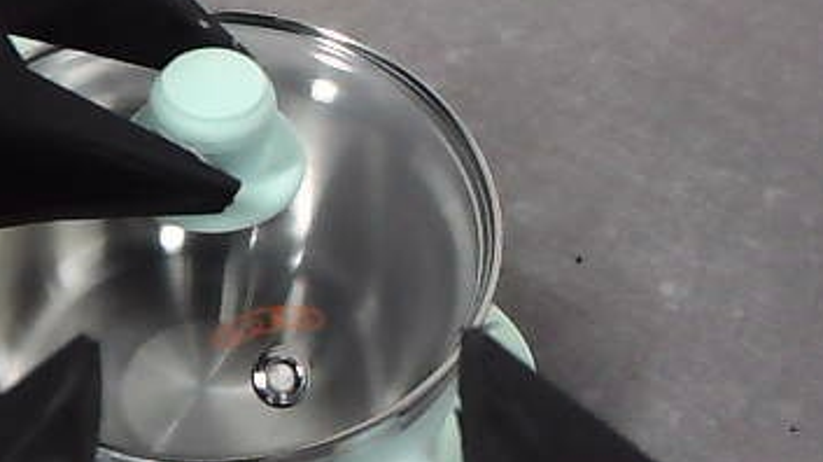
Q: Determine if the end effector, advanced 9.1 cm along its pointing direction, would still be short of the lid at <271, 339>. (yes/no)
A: yes
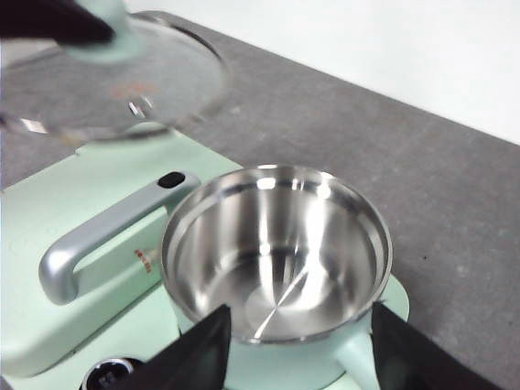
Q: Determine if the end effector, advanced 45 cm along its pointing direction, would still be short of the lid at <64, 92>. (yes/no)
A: no
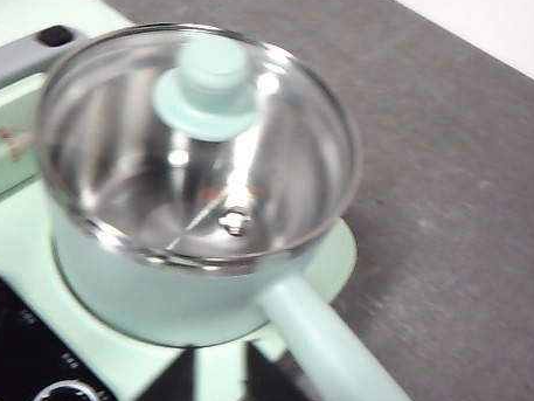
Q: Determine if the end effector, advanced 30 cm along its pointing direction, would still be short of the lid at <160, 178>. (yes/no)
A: no
